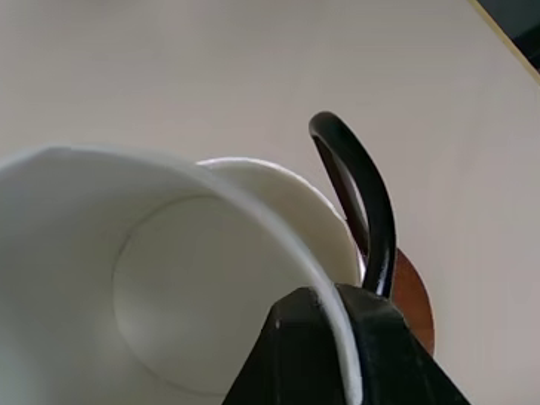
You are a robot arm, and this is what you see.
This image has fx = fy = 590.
Input: Compute the depth of pixel (355,21) in camera coordinates. In centimetres, please. Roughly is fine. Reply in plain English.
Output: It's about 31 centimetres away.
Input: quick check: pixel (178,31) or pixel (460,54) closer to cam? Reply in plain English.
Output: It's pixel (460,54).
Input: Which object lies further away from the lens, pixel (318,373) or pixel (126,233)? Reply in plain English.
Output: Pixel (126,233) is further.
Input: What depth would a depth sensor at the camera report for pixel (522,70) (centimetres)? Roughly is fine. Reply in plain English.
Output: Roughly 28 centimetres from the viewpoint.
